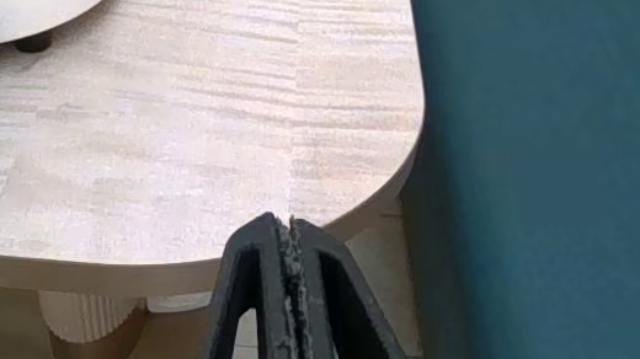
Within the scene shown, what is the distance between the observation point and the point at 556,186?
2.711 ft

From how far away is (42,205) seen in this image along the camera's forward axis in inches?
13.12

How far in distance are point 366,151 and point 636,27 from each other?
825 mm

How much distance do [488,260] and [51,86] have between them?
1.558 ft

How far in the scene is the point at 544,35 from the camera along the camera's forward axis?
1.06 metres

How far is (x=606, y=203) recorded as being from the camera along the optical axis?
2.660 feet

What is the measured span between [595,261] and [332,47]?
0.42 meters

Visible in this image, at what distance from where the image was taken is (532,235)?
76.9cm

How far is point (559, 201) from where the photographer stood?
0.81 metres

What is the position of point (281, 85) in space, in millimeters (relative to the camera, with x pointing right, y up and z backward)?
(-21, 46, -405)

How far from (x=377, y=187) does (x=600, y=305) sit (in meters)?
0.42

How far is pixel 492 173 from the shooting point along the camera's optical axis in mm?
837

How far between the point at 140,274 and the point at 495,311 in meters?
0.46

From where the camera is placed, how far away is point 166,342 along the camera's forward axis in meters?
1.07

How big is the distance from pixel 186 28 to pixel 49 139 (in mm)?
113

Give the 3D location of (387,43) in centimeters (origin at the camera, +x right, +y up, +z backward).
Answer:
(3.3, 7.0, -43.5)

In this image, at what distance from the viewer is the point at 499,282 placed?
72.7cm

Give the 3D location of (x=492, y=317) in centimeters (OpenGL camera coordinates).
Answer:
(14.9, -12.3, -70.7)
